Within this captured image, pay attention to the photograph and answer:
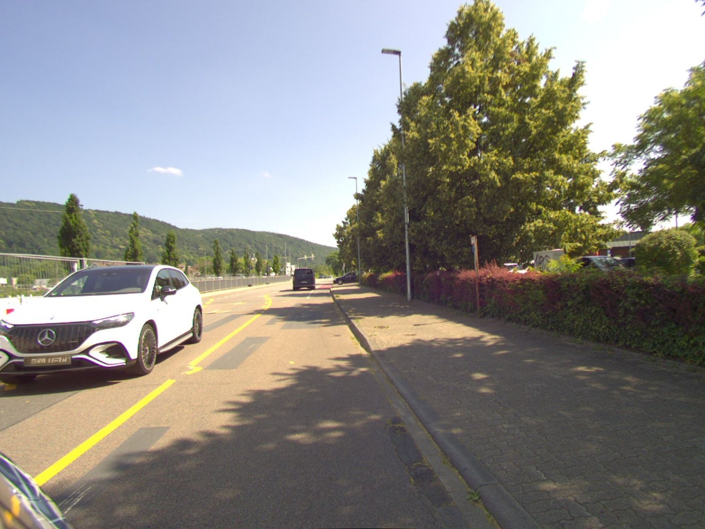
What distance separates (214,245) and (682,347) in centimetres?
5173

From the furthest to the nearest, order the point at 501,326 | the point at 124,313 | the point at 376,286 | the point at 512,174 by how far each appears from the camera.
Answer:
1. the point at 376,286
2. the point at 512,174
3. the point at 501,326
4. the point at 124,313

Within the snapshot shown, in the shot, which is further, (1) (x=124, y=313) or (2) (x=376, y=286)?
(2) (x=376, y=286)

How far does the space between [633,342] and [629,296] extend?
0.63m

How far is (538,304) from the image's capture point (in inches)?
332

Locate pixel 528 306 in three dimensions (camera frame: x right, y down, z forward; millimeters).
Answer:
(3584, 826, 8806)

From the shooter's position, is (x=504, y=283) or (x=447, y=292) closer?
(x=504, y=283)

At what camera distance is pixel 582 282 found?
711 centimetres

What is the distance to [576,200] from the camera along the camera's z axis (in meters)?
16.8

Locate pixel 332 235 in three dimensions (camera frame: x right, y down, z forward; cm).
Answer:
(-264, -388, 6053)

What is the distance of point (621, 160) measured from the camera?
22915 mm

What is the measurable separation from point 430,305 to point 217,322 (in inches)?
280

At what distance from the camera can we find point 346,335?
10377 mm

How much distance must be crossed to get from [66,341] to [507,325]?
771 cm

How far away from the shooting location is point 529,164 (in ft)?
46.9

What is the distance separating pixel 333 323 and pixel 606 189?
11613mm

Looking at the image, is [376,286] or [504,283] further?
[376,286]

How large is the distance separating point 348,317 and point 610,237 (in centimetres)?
1069

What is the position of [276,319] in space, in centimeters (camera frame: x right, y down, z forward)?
(-245, 173, 1438)

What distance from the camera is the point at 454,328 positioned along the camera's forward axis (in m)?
9.51

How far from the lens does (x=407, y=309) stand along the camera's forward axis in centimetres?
1441

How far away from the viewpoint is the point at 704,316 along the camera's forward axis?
4.98 meters

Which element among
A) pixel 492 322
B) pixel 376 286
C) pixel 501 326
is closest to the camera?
pixel 501 326
